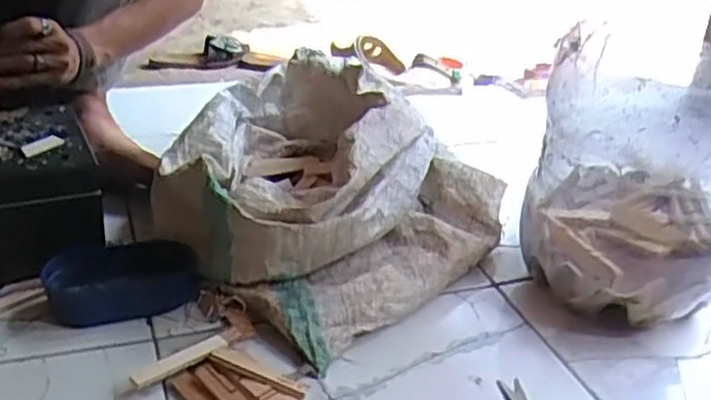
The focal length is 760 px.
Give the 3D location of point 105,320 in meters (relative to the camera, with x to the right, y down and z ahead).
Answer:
(-0.260, 0.125, 0.787)

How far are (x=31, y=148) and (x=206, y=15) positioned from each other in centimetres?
132.8

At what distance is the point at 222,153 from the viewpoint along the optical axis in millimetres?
904

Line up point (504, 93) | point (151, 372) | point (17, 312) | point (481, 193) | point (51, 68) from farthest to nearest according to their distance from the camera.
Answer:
point (504, 93)
point (481, 193)
point (51, 68)
point (17, 312)
point (151, 372)

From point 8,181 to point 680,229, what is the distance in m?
0.688

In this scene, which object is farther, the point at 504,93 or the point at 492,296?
the point at 504,93

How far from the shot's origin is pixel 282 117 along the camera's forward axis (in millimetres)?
1123

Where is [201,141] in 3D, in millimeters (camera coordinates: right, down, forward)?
(-185, -70, 913)

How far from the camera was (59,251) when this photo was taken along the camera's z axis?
814 mm

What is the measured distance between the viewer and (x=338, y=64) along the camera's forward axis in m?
1.096

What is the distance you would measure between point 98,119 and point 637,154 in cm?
69.6

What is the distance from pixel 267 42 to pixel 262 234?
4.666 feet

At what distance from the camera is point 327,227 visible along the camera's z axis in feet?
2.538

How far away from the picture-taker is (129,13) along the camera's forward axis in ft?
3.271

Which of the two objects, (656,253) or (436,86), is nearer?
(656,253)

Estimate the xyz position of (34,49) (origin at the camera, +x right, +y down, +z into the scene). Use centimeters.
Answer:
(-36.6, -17.2, 86.5)

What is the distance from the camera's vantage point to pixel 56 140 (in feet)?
2.781

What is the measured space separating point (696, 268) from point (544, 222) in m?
0.162

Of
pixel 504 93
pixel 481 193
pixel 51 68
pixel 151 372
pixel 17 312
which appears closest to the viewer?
pixel 151 372

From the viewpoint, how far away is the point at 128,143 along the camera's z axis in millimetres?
1033

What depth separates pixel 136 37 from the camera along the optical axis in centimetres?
103.2

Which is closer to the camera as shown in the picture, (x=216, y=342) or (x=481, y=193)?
(x=216, y=342)

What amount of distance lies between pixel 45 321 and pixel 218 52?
114.7 cm
